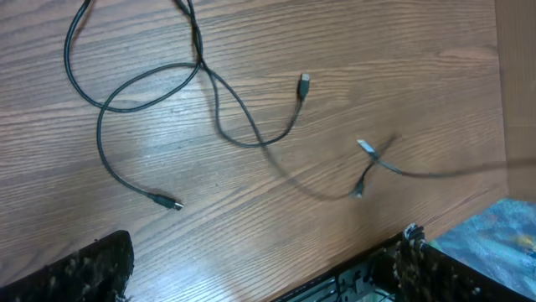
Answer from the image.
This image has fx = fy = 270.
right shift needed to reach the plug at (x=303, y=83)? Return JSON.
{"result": true}
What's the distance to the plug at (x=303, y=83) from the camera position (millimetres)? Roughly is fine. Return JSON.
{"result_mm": 465}
